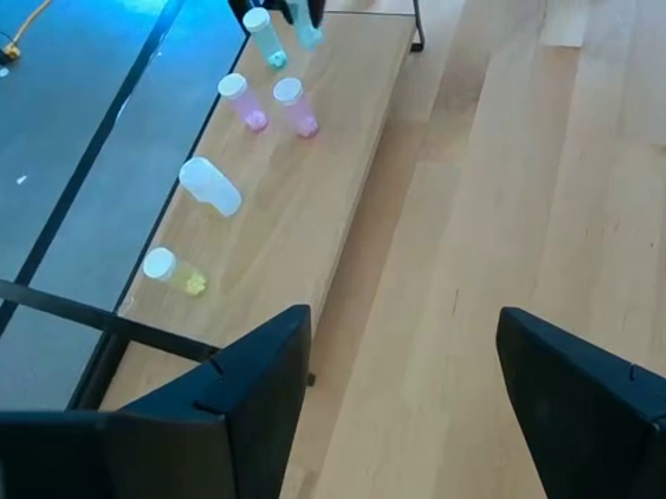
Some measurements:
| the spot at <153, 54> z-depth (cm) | 202.2 |
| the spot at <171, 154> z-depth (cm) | 176.0 |
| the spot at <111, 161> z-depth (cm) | 183.3 |
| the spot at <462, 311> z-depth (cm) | 40.1 |
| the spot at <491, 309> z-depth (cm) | 39.4 |
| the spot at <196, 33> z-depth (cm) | 200.6 |
